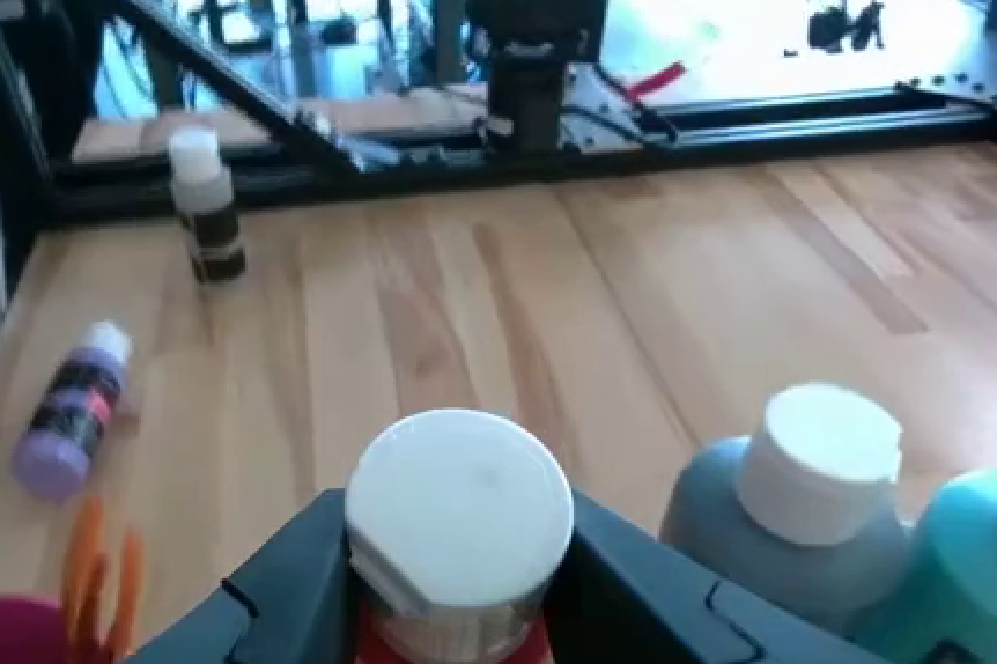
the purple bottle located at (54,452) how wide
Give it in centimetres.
3.0cm

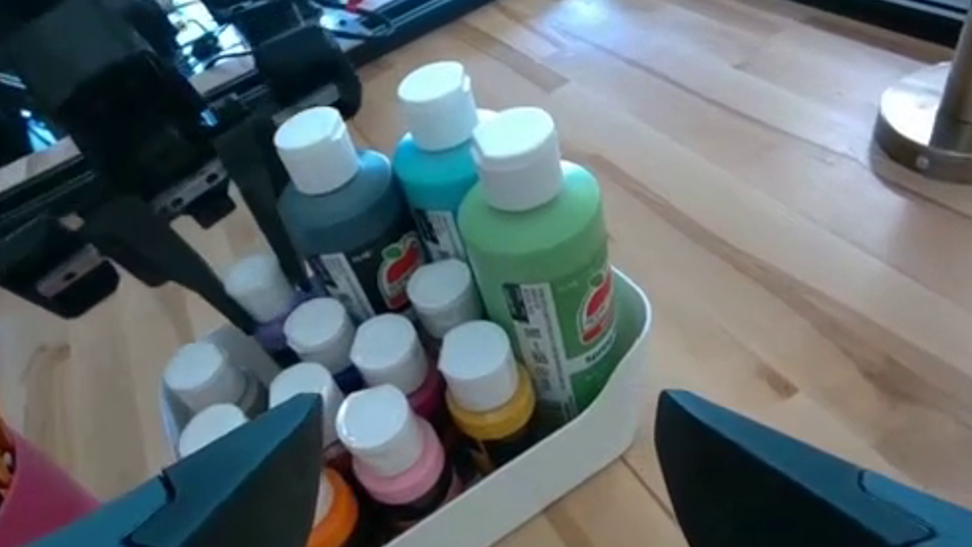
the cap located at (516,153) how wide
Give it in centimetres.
2.6cm

